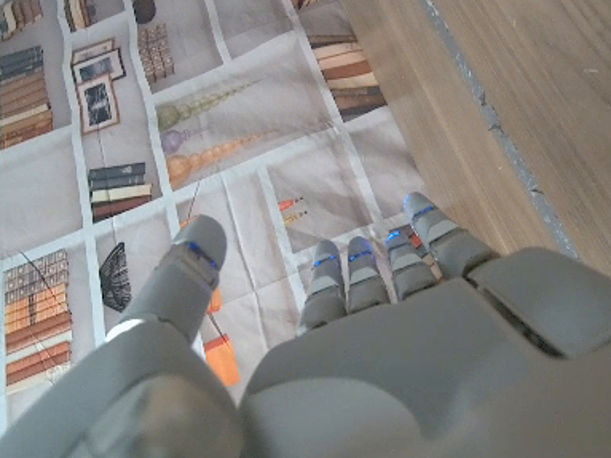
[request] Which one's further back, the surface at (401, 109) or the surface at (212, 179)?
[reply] the surface at (212, 179)
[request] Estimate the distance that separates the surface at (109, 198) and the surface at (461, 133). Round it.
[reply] 0.59 metres
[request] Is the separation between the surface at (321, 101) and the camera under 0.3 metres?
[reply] no
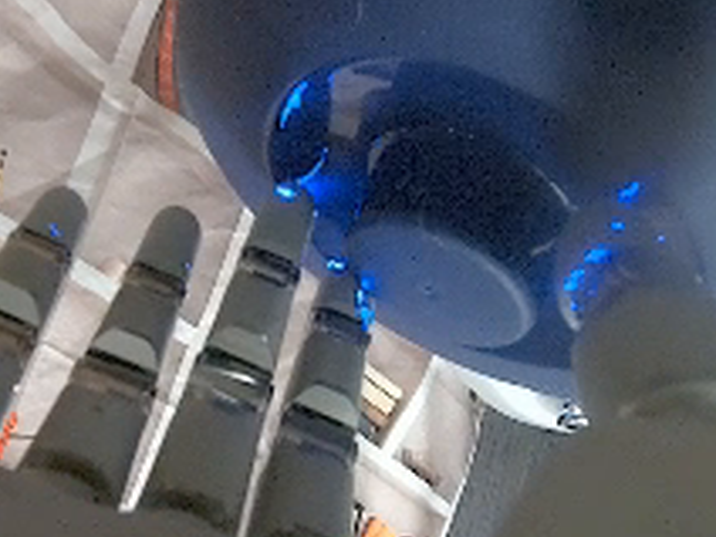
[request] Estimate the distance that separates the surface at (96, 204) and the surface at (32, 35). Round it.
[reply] 0.13 metres
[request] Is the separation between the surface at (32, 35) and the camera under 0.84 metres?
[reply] yes
